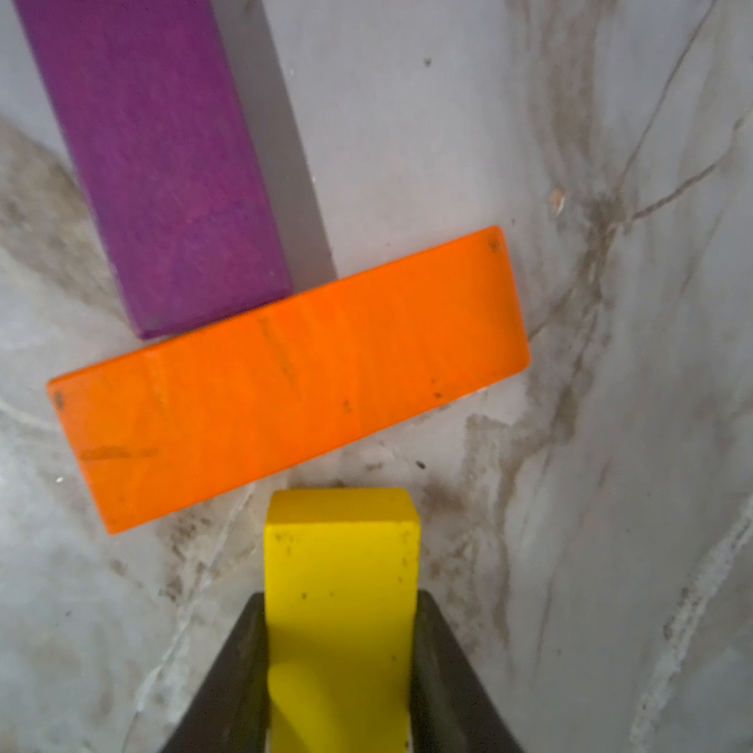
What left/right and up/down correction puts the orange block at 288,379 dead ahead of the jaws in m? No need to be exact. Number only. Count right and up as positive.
-0.01, +0.05
